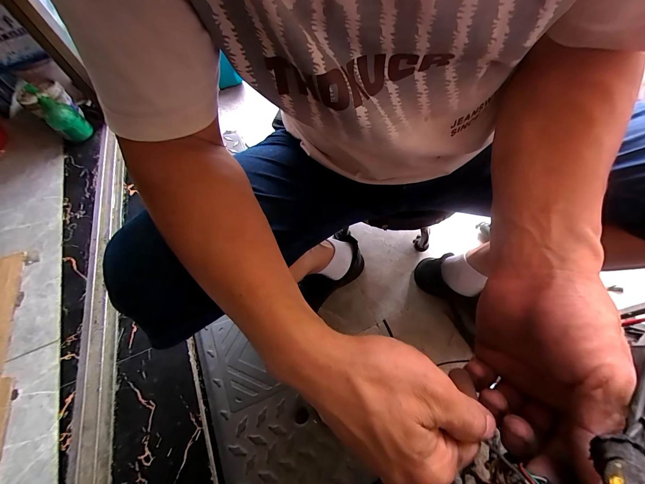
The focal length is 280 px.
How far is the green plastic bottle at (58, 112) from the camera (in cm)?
83.2
